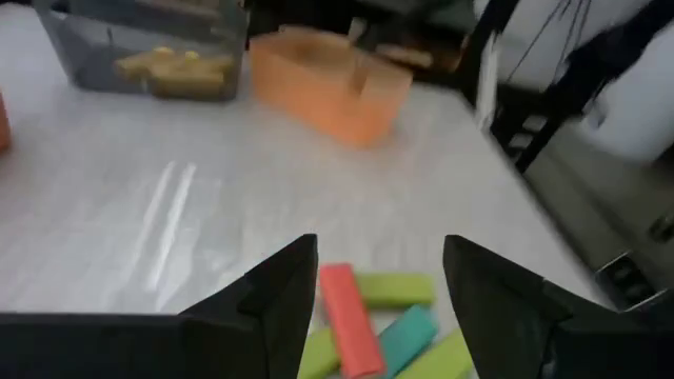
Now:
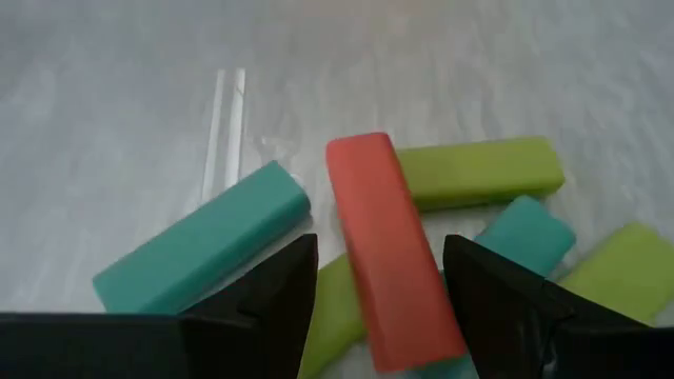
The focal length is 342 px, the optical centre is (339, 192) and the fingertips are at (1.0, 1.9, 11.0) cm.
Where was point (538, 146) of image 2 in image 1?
[423, 278]
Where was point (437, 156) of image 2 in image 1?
[374, 278]
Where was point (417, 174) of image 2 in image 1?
[365, 286]
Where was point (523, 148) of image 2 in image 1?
[416, 278]
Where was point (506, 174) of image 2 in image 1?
[407, 291]
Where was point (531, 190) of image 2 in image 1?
[419, 301]
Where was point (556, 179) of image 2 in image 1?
[431, 297]
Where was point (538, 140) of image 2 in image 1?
[424, 275]
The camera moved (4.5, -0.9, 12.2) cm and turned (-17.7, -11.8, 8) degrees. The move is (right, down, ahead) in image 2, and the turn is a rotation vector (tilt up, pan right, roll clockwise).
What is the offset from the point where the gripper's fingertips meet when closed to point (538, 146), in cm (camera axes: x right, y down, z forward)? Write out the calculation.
Same point in image 1: (423, 278)
Lens distortion: small, but the parallax is too slight for a reliable depth
Estimated depth ≈ 14.1 cm
Right of the camera = (x - centre x) * depth / focal length = (538 - 339) * 14.1 / 342 = 8.2 cm
Down from the camera = (y - centre y) * depth / focal length = (146 - 192) * 14.1 / 342 = -1.9 cm
From the fingertips = (right, down, depth) - fingertips = (8.2, -1.9, 14.1) - (1.0, 1.9, 11.0) = (7.2, -3.8, 3.1) cm
Is that point where the fingertips would close? no
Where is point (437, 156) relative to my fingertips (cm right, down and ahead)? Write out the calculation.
Same point in image 1: (374, 278)
Lens distortion: small, but the parallax is too slight for a reliable depth
Estimated depth ≈ 13.6 cm
Right of the camera = (x - centre x) * depth / focal length = (437 - 339) * 13.6 / 342 = 3.9 cm
Down from the camera = (y - centre y) * depth / focal length = (156 - 192) * 13.6 / 342 = -1.4 cm
From the fingertips = (right, down, depth) - fingertips = (3.9, -1.4, 13.6) - (1.0, 1.9, 11.0) = (2.9, -3.3, 2.6) cm
Is that point where the fingertips would close? no
